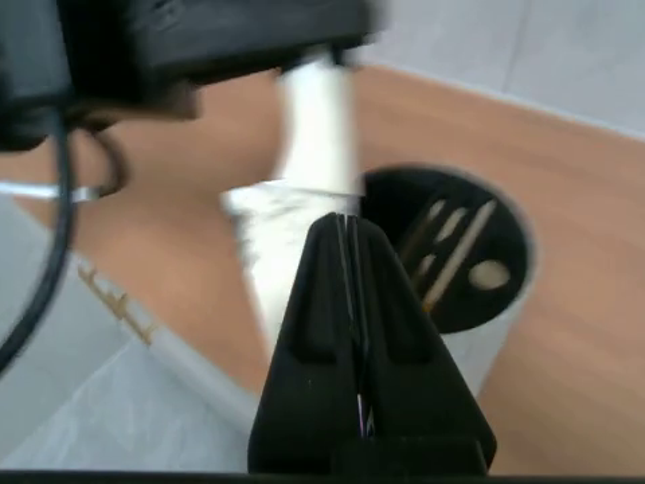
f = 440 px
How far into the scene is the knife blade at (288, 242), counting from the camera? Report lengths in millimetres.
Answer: It's roughly 166 mm from the lens.
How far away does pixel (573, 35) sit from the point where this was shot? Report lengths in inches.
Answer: Around 22.9 in.
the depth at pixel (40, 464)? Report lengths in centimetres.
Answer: Depth: 124.5 cm.
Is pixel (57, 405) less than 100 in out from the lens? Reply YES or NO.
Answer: YES
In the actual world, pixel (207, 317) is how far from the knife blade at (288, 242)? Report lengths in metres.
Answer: approx 0.387 m
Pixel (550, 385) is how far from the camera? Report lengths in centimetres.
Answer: Roughly 43.4 cm from the viewpoint.
